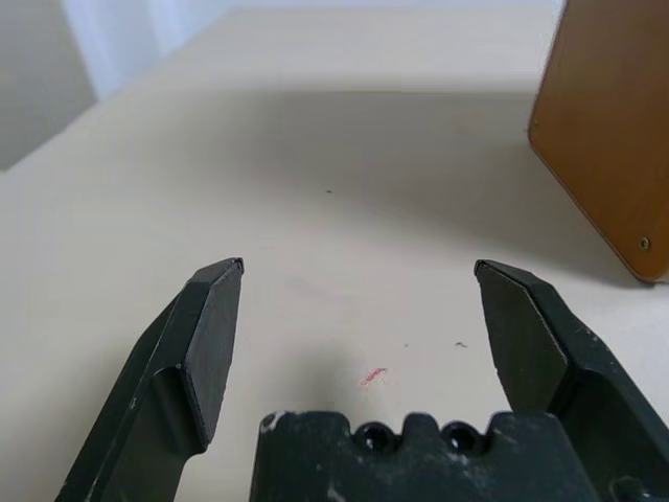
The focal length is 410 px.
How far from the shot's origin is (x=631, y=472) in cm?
6.2

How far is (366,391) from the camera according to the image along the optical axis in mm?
142

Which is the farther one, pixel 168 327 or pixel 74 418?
pixel 74 418

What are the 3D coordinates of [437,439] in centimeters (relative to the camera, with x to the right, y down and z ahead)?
(1.6, 2.8, 6.1)

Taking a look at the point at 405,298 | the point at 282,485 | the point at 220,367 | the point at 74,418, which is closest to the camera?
the point at 282,485

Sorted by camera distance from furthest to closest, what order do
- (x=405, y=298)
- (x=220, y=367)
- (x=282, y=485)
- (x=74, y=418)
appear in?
(x=405, y=298)
(x=74, y=418)
(x=220, y=367)
(x=282, y=485)

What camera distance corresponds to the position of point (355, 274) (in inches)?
7.49

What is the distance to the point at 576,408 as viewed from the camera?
2.75 inches

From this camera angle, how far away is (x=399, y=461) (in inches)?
2.26

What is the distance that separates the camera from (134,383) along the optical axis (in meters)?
0.065

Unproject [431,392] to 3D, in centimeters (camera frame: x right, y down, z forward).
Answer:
(3.4, 4.8, 13.9)

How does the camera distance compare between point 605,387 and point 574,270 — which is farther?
point 574,270

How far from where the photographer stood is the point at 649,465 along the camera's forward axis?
0.060 meters

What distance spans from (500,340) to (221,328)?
6.4 cm

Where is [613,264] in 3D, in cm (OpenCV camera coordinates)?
(13.2, 0.6, 19.0)

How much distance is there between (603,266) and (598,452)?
0.150 m

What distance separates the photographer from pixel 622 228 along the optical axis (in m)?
0.193

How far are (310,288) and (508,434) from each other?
5.12 inches

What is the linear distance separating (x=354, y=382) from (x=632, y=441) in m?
0.094

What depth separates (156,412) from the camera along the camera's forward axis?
66 millimetres
